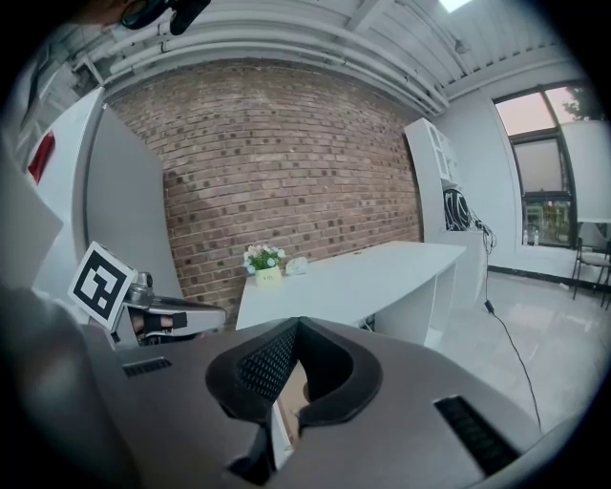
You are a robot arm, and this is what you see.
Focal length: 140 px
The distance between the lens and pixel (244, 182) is 760 mm.
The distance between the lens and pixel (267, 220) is 824 mm.
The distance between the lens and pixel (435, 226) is 1128 mm.
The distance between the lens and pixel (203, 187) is 686 mm.
